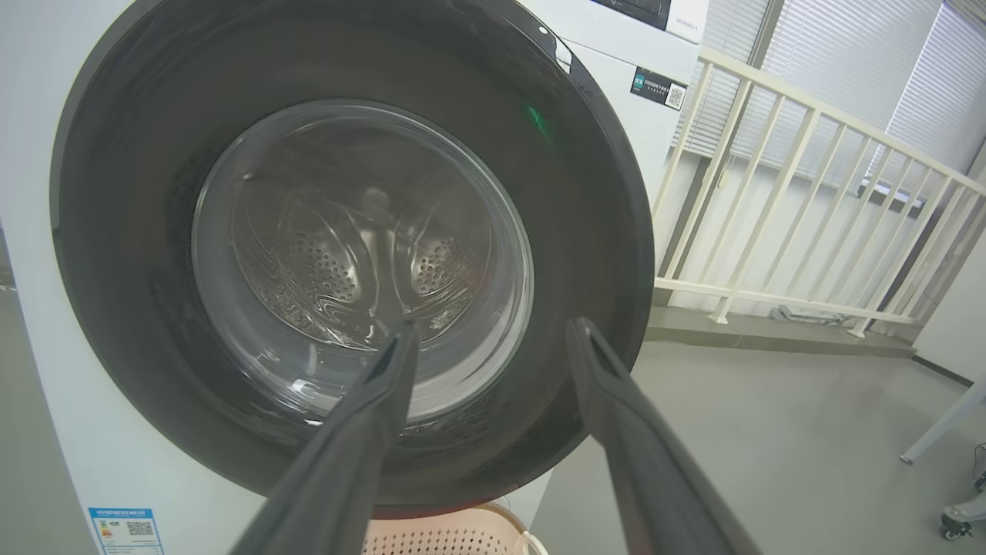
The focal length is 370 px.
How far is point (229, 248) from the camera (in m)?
0.34
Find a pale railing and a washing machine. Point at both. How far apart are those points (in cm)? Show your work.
Pale railing: at (860, 251), depth ≈ 167.4 cm
Washing machine: at (310, 170), depth ≈ 33.8 cm
Gap across the image ≈ 187.2 cm
Depth gap = 167.4 − 33.8 = 133.6 cm
Total distance = √(gap across the image² + depth gap²) = √(187.2² + 133.6²) = 230.0 cm
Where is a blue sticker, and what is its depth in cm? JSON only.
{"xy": [125, 526], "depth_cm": 40.1}
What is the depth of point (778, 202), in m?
1.48
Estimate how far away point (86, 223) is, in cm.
25.2
